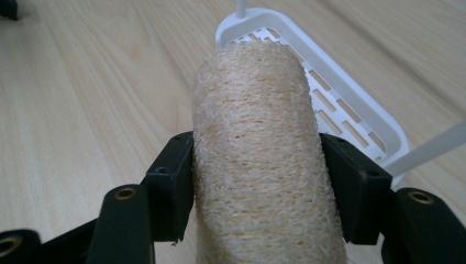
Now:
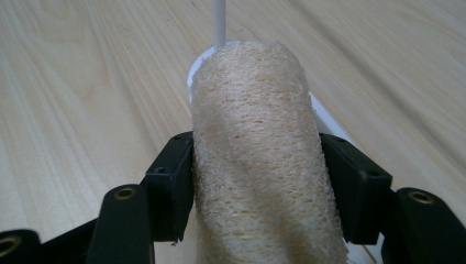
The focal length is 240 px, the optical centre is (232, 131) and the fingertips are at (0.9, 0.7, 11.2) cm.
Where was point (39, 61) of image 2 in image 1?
[94, 29]
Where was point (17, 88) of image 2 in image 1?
[81, 53]
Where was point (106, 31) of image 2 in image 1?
[145, 7]
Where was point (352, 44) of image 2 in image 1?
[349, 12]
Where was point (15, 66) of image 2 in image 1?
[77, 34]
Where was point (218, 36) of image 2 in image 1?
[239, 5]
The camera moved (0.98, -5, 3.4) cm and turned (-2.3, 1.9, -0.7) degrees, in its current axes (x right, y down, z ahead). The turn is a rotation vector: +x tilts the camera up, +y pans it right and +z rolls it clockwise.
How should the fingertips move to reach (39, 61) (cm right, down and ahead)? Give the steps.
Match in image 1: (94, 29)
Lens distortion: small
Corrected for the turn = (94, 29) rotated by (2.3, -1.9, 0.7) degrees = (82, 13)
Shift in y = 13 - 61 = -48 px
Pixels from centre = 13 - 131 = -118 px
Depth = (focal length * move down - pixels from centre * move ahead) / shift = (240 * (-5) - (-118) * 3.4) / (-48) = (-1200 - (-401.2)) / (-48) = -798.8 / (-48) = 16.6 cm
Right of the camera ≈ -13.6 cm
Down from the camera ≈ -5.0 cm
From the fingertips = (right, down, depth) - fingertips = (-13.6, -5.0, 16.6) - (0.9, 0.7, 11.2) = (-14.5, -5.7, 5.4) cm
Between the fingers? no
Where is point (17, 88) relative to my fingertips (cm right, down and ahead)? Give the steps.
Match in image 1: (81, 53)
Lens distortion: small
Corrected for the turn = (81, 53) rotated by (2.3, -1.9, 0.7) degrees = (68, 38)
Shift in x = 68 - 17 = 51 px
Pixels from centre = 68 - 232 = -164 px
Depth = (focal length * move right - pixels from centre * move ahead) / shift = (240 * 0.98 - (-164) * 3.4) / 51 = (235.2 - (-557.6)) / 51 = 792.8 / 51 = 15.5 cm
Right of the camera ≈ -14.1 cm
Down from the camera ≈ -2.8 cm
From the fingertips = (right, down, depth) - fingertips = (-14.1, -2.8, 15.5) - (0.9, 0.7, 11.2) = (-15.0, -3.5, 4.3) cm
Between the fingers? no
